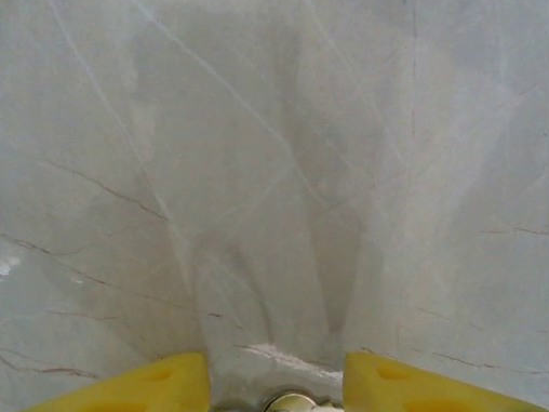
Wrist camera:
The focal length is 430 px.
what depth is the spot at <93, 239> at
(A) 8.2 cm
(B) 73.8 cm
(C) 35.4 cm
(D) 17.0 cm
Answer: A
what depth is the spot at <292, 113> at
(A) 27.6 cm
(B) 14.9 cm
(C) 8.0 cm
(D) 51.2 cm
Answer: C
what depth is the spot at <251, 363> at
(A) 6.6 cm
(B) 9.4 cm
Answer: B
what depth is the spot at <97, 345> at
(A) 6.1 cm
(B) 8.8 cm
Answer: B
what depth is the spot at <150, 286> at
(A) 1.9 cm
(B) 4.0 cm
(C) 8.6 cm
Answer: C
